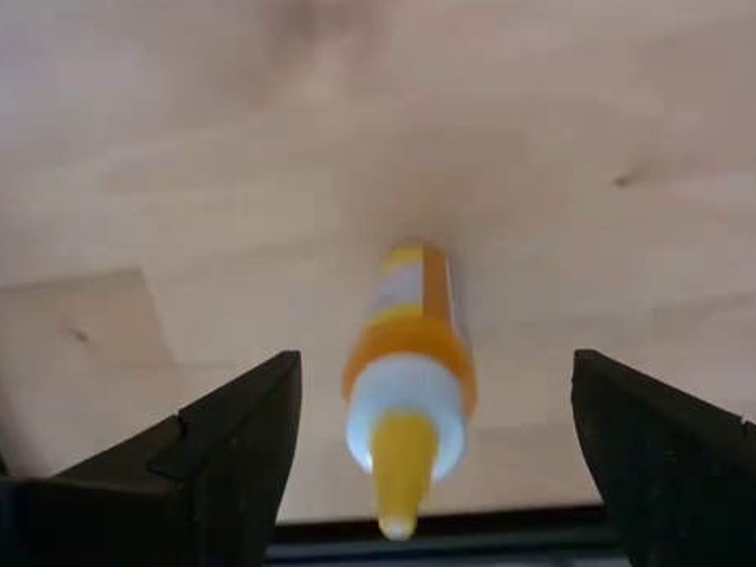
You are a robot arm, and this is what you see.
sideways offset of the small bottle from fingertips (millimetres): 1 to the left
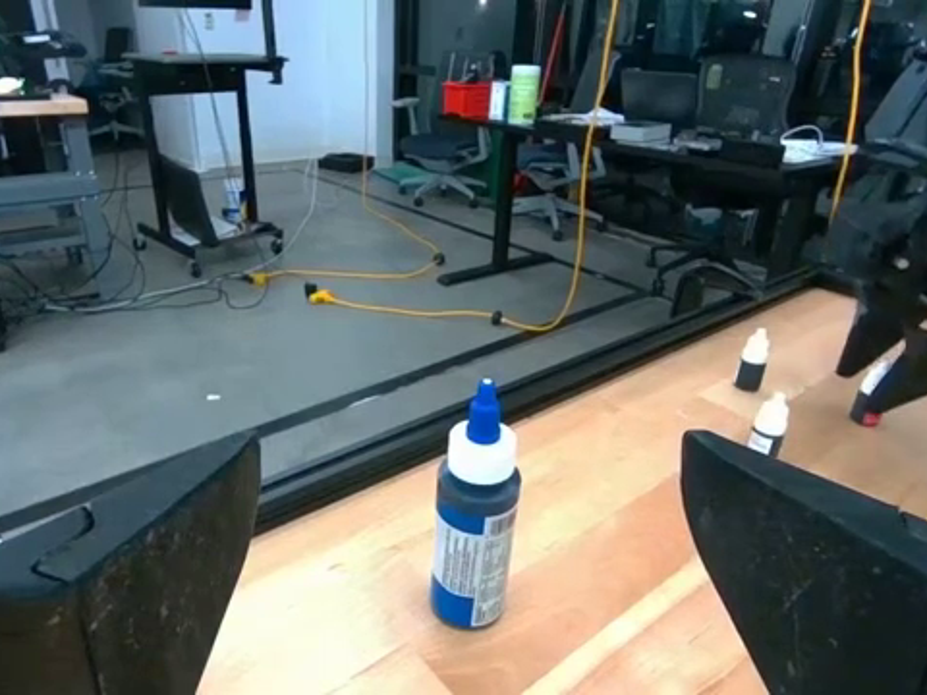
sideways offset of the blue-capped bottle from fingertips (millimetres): 13 to the right
